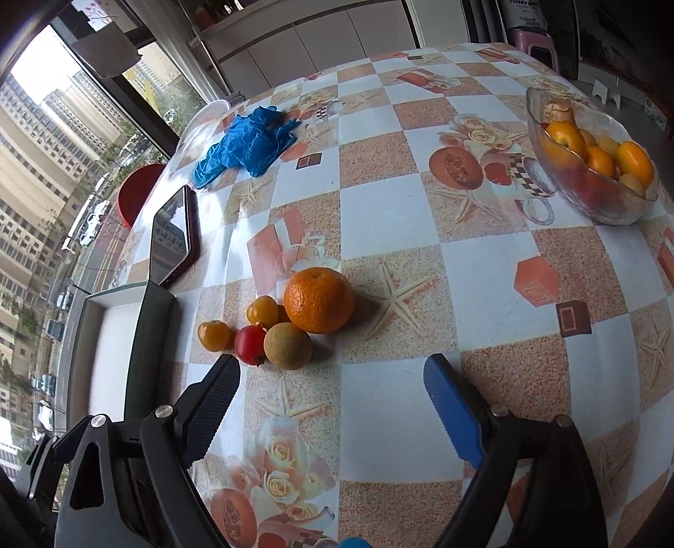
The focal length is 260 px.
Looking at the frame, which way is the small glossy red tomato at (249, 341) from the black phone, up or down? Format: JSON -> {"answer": "down"}
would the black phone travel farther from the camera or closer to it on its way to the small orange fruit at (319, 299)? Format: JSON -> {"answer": "closer"}
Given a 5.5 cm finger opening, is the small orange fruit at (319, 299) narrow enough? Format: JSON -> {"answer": true}
